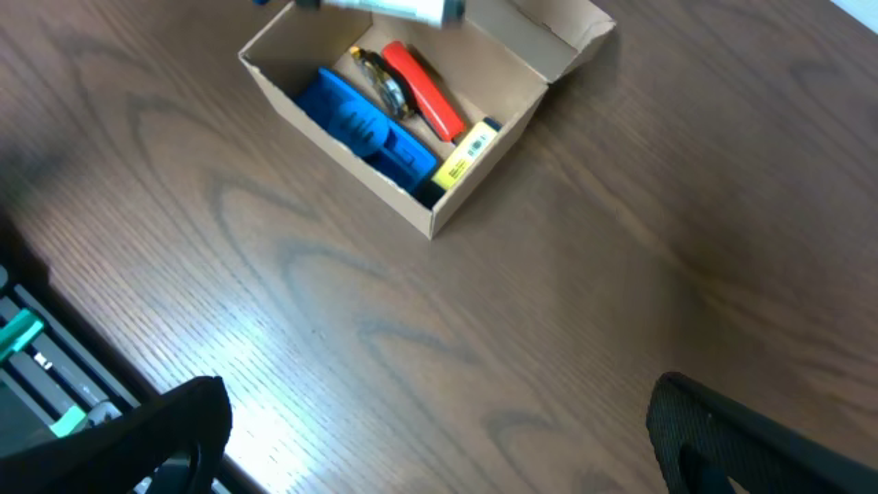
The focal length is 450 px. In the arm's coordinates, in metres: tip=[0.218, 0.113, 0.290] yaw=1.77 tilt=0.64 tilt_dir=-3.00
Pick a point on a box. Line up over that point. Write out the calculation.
Box: at (495, 59)
Going straight down, the gripper lands at: (421, 355)
Gap right in the picture: about 0.055 m
Gap up in the picture: about 0.230 m
Picture right, in the arm's axes = (cos(yaw), sin(yaw)) = (cos(1.77), sin(1.77)) = (-0.198, 0.980)
Picture up, in the arm's axes = (-sin(yaw), cos(yaw)) = (-0.980, -0.198)
Move = gap right * picture right + gap up * picture up = 0.055 * (-0.198, 0.980) + 0.230 * (-0.980, -0.198) = (-0.236, 0.008) m
Goal = tip + move = (0.218, 0.113) + (-0.236, 0.008) = (-0.018, 0.121) m
Distance to move = sqrt((-0.236)^2 + 0.008^2) = 0.236 m
Lined up already (within 0.02 m)? 0.236 >= 0.02, so no
